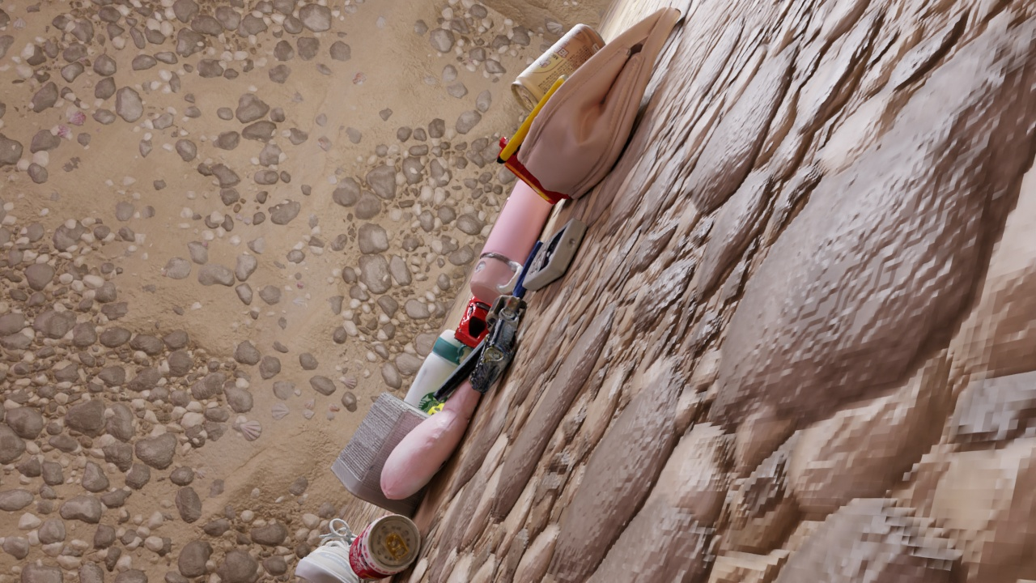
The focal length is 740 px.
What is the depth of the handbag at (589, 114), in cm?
83.1
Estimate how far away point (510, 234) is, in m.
1.042
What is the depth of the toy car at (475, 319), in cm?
105.6
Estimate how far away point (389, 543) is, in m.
0.714
